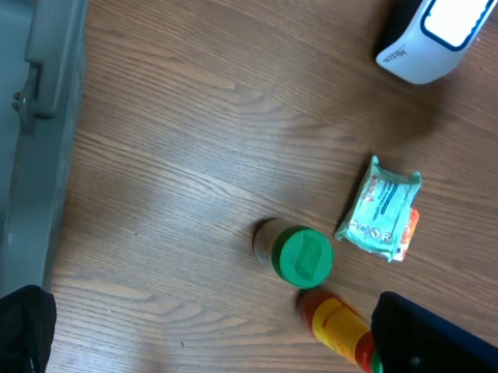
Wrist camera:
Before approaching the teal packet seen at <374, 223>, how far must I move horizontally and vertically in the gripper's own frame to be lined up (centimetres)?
21.5 cm right; 16.5 cm down
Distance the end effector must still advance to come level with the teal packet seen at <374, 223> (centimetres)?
30.7 cm
